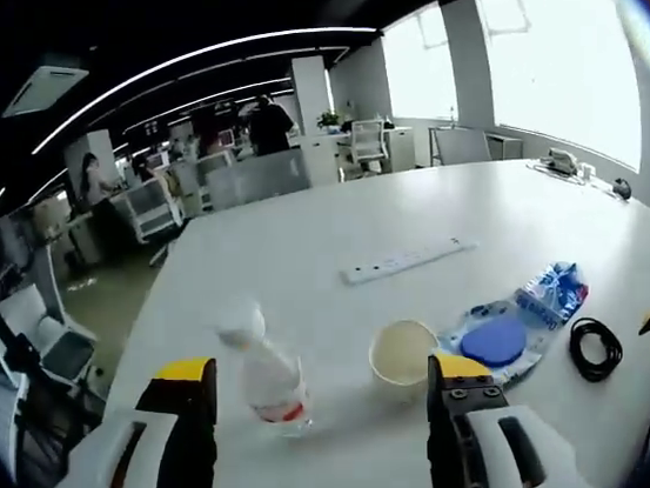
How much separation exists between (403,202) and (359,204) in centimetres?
13.6

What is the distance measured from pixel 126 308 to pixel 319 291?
7.495 feet

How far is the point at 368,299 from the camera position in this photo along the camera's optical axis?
0.38 metres

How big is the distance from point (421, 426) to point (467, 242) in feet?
1.30

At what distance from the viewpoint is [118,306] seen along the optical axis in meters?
1.74

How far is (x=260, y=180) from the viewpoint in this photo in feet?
3.23

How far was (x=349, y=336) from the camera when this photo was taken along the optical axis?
0.32 m

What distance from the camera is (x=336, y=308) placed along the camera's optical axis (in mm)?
375

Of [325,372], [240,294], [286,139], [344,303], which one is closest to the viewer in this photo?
[325,372]

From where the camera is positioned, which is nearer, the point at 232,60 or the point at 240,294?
the point at 240,294

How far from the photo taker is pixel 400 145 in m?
3.15

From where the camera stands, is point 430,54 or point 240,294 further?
point 430,54

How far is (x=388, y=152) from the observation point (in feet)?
10.42

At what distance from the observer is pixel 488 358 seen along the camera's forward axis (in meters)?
0.22

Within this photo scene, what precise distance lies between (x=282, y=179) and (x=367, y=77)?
4.78 metres

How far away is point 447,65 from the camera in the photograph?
7.786ft

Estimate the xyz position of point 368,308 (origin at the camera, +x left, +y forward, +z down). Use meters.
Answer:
(-0.066, 0.364, 0.097)

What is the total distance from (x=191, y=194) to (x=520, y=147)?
3547mm

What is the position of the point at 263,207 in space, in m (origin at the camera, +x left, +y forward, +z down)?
(0.215, 0.854, -0.129)

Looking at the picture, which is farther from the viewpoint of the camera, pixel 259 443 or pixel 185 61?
pixel 185 61

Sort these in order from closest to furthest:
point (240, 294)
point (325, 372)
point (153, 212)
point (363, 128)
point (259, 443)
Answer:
point (259, 443) → point (325, 372) → point (240, 294) → point (153, 212) → point (363, 128)

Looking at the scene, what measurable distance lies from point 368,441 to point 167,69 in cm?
556.6

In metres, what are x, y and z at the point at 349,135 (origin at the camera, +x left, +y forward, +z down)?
(-0.331, 3.093, -1.445)
